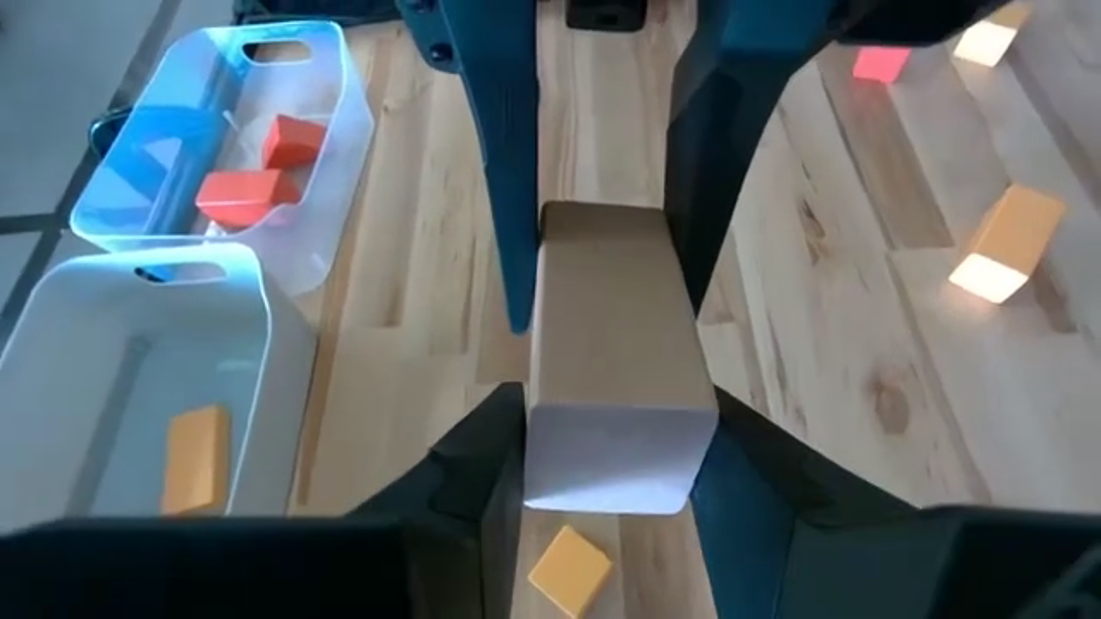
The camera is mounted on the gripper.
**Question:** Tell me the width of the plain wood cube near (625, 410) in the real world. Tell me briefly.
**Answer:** I'd say 2.9 cm.

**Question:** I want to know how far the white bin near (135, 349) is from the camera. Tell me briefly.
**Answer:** About 37.2 cm.

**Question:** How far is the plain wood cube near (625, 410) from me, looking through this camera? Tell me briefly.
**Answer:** 8.4 cm from the camera.

